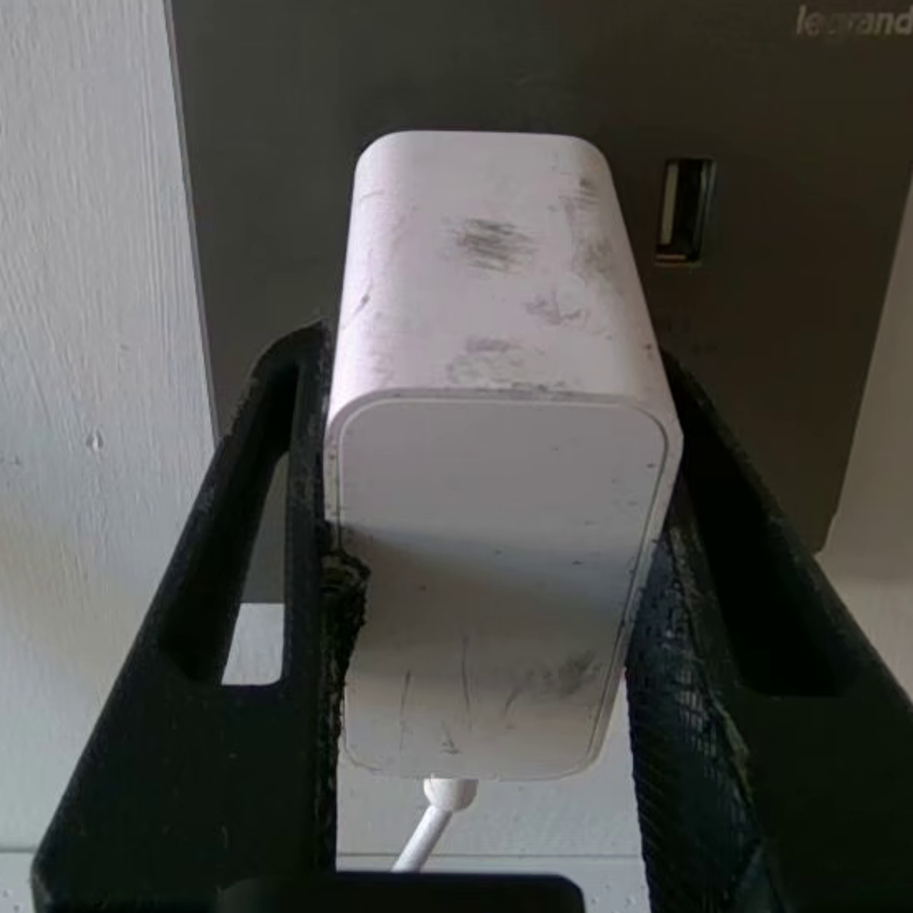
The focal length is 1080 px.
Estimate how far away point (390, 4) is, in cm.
11.6
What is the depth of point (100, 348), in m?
0.147
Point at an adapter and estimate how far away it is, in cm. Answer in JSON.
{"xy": [497, 464], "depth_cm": 8.9}
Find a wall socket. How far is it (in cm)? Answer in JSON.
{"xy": [804, 300], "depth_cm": 12.9}
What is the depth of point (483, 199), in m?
0.108
